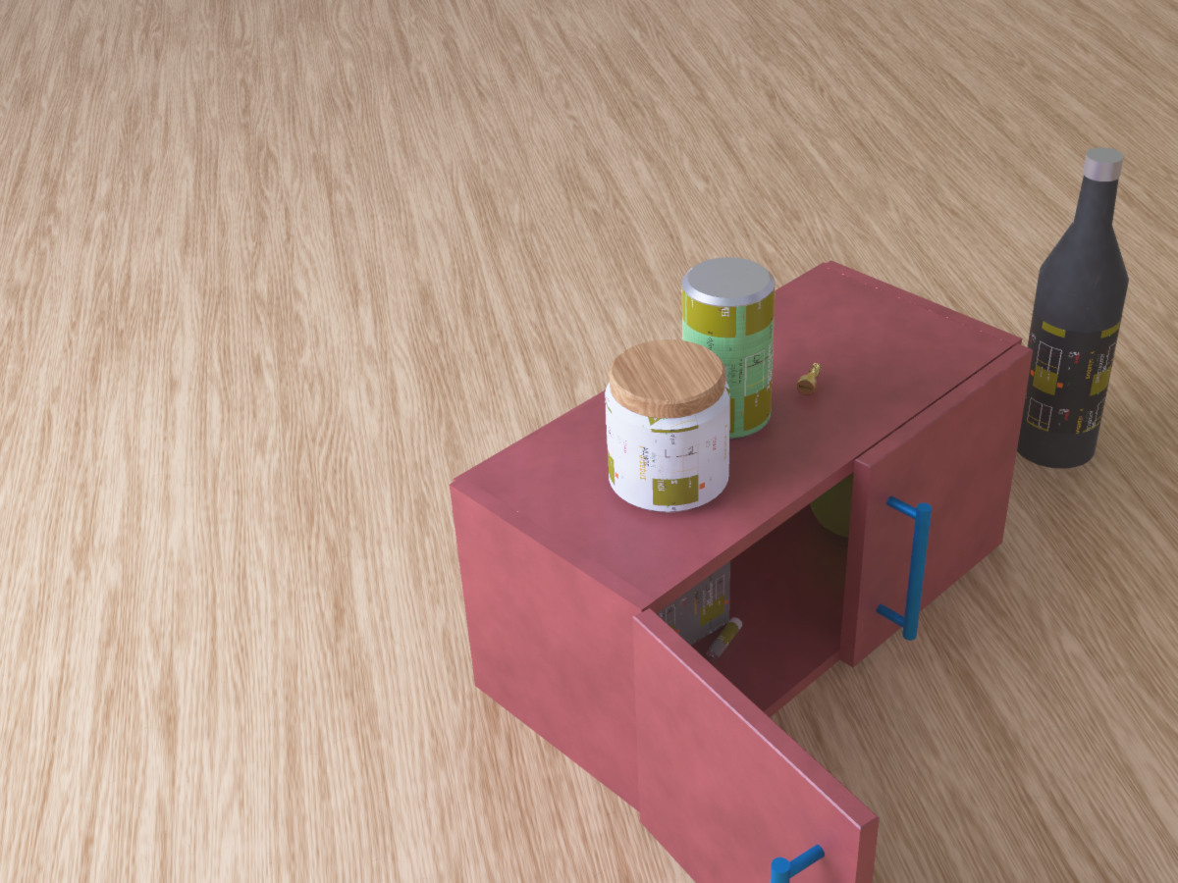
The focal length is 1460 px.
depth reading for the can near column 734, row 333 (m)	1.025
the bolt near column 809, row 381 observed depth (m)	1.118
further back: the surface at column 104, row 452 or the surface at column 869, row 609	surface at column 104, row 452
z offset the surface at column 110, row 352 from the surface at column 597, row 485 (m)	0.566
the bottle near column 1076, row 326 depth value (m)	1.280
